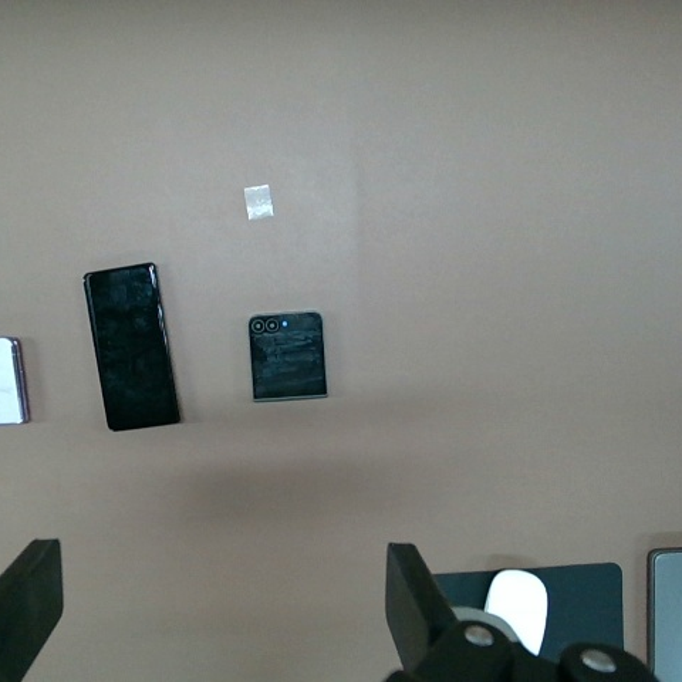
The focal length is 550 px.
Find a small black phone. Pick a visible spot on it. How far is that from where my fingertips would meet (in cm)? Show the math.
Where the fingertips would meet: pixel (225, 555), depth ≈ 16.4 cm
Small black phone: pixel (121, 294), depth ≈ 53.2 cm
Ahead = object depth - fingertip depth = 53.2 - 16.4 = 36.8 cm
Right of the fingertips ≈ -12.4 cm
Down from the fingertips ≈ -11.3 cm
Straight-line distance = √(ahead² + right² + down²) = √(36.8² + (-12.4)² + (-11.3)²) = 40.4 cm
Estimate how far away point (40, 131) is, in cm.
52.2
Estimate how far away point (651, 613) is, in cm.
54.4
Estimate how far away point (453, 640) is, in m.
0.103
